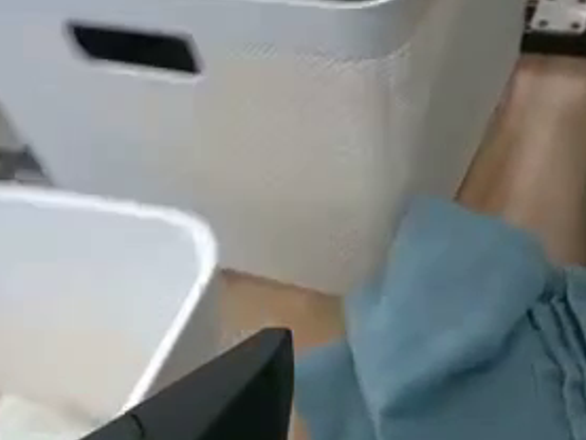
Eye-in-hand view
- Verify: the denim at (483, 383) has smaller depth from the camera than the point at (574, 134).
- yes
- Depth of the point at (498, 37) minus depth of the point at (75, 292)?
- roughly 253 millimeters
- Is the point at (290, 47) further back in the scene than the point at (295, 259)?
- no
- Find the depth of the point at (147, 157).
- roughly 434 millimeters
- Find the depth of the point at (286, 324).
- roughly 442 millimeters
- what is distance between the denim at (483, 383) and the point at (290, 47)
- roughly 182 millimeters
- From the point at (286, 324), how far is the point at (574, 134)?
- roughly 297 millimeters
